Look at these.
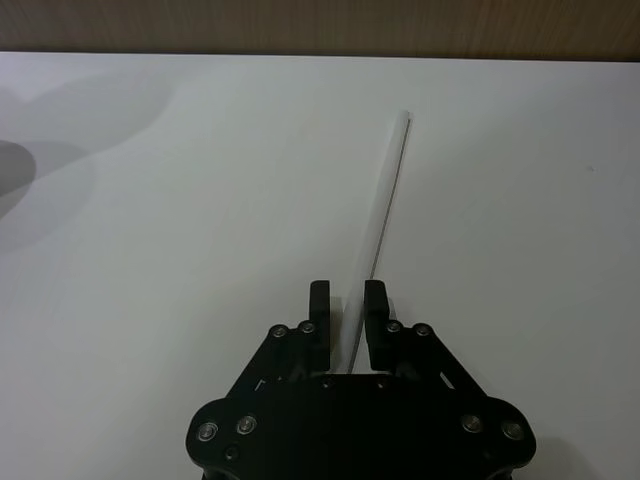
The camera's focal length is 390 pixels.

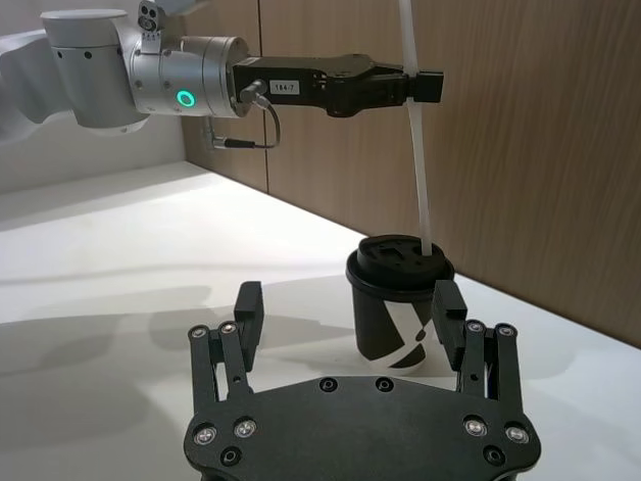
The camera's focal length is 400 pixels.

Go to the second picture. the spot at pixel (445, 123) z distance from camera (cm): 47.0
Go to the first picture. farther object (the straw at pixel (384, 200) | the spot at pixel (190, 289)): straw at pixel (384, 200)
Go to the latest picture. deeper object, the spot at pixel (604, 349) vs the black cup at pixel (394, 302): spot at pixel (604, 349)
